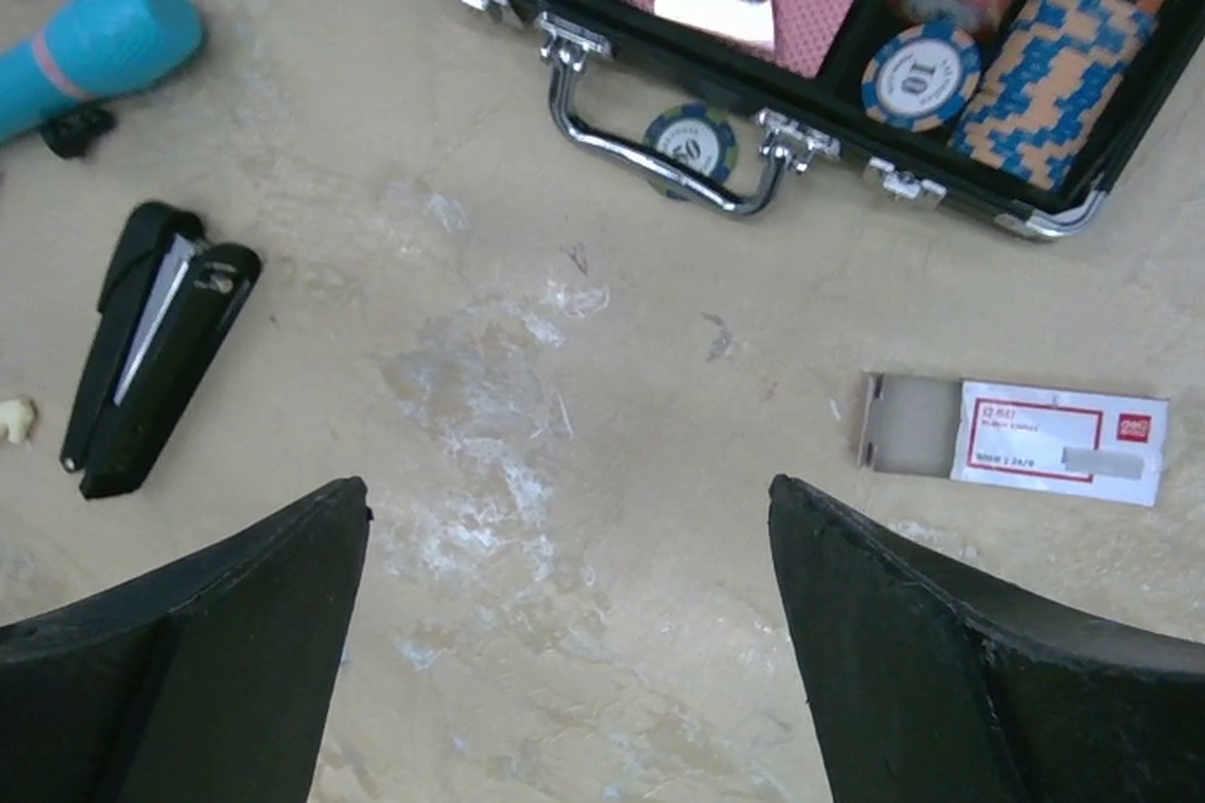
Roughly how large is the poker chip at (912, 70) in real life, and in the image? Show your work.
Real size ≈ 3.8 cm
Edge pixels: (880, 49), (965, 106)
Apparent size = √((965 − 880)² + (106 − 49)²) = 102 px
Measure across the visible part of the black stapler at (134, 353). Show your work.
Real size ≈ 5.4 cm
Edge pixels: (96, 332), (196, 386)
Apparent size = √((196 − 96)² + (386 − 332)²) = 114 px
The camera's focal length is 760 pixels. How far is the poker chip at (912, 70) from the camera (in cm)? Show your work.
Distance = focal length × real size ÷ apparent size = 760 × 3.8 ÷ 102 = 28.3 cm
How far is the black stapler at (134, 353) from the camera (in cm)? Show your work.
Distance = focal length × real size ÷ apparent size = 760 × 5.4 ÷ 114 = 36.0 cm
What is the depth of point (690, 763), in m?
0.336
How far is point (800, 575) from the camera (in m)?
0.127
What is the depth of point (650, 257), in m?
0.326
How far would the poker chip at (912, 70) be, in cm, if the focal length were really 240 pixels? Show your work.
Distance = focal length × real size ÷ apparent size = 240 × 3.8 ÷ 102 = 8.9 cm
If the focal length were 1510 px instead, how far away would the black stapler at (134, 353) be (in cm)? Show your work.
Distance = focal length × real size ÷ apparent size = 1510 × 5.4 ÷ 114 = 71.5 cm
